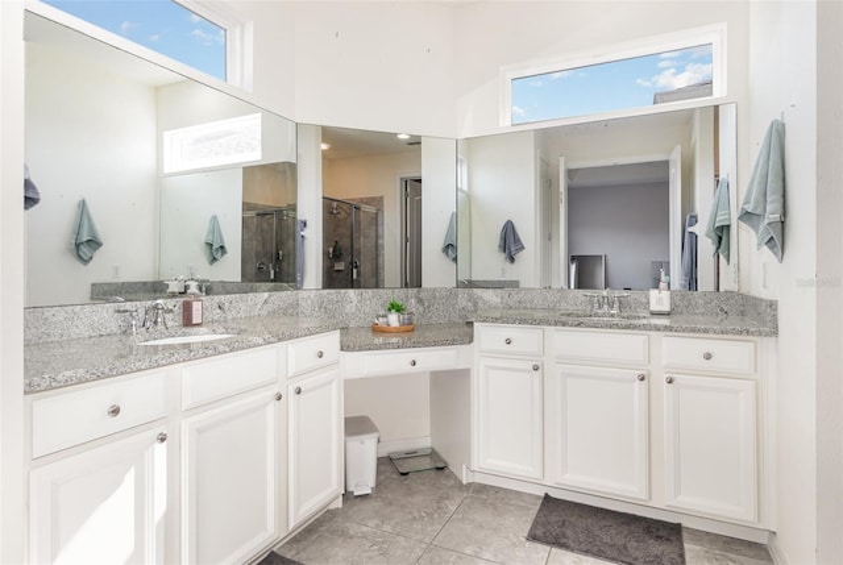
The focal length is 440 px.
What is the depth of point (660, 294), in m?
2.43
